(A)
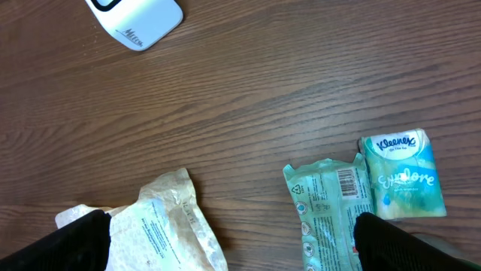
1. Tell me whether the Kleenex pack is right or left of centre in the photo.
right
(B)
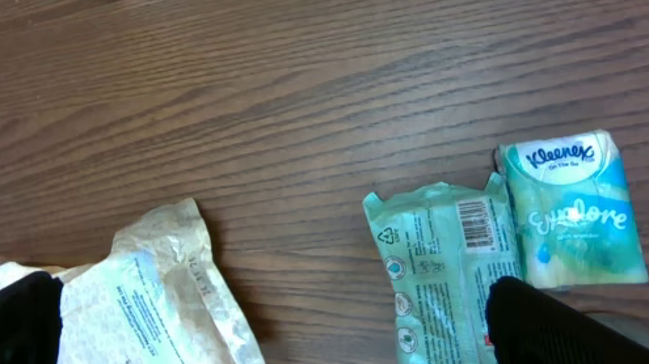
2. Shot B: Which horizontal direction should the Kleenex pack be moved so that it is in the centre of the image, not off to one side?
left
